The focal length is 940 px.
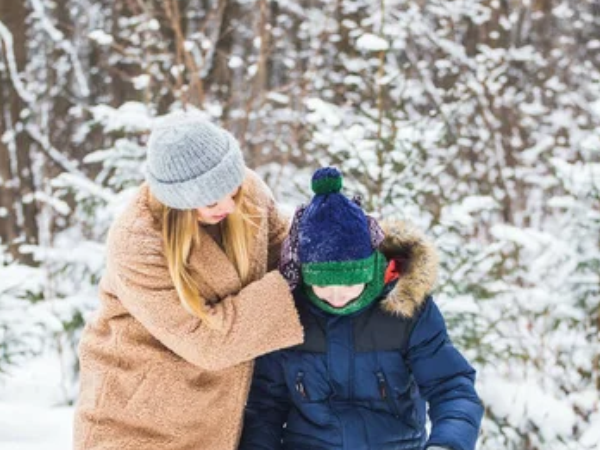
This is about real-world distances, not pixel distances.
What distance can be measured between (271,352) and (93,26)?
55.5 feet

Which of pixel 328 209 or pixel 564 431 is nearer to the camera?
pixel 328 209

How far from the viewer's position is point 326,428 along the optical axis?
2406mm

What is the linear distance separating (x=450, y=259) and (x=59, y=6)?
11.8 m

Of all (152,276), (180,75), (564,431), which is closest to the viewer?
(152,276)

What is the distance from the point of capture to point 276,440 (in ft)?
8.24

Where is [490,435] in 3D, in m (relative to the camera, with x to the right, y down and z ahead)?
(1.07, 1.18, 5.16)

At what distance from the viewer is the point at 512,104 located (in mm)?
11649

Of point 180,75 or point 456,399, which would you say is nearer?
point 456,399

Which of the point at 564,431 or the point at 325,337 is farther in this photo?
the point at 564,431

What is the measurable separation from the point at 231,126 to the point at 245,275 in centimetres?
641

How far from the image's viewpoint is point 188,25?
11.5 metres

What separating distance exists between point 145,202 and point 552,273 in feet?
13.1

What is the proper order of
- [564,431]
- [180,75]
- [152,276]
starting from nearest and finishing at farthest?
[152,276] < [564,431] < [180,75]

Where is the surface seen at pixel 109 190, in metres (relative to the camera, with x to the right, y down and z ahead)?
(-1.33, -0.24, 6.59)

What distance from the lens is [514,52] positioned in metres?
11.1

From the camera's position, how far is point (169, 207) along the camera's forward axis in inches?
92.5

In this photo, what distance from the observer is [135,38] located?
7924mm

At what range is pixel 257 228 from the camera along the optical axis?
252 centimetres

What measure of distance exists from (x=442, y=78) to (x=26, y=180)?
207 inches

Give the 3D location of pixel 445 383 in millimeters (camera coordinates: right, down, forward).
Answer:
(369, 402, 2347)

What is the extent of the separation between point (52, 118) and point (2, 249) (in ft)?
27.6

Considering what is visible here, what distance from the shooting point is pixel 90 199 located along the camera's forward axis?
6.40m
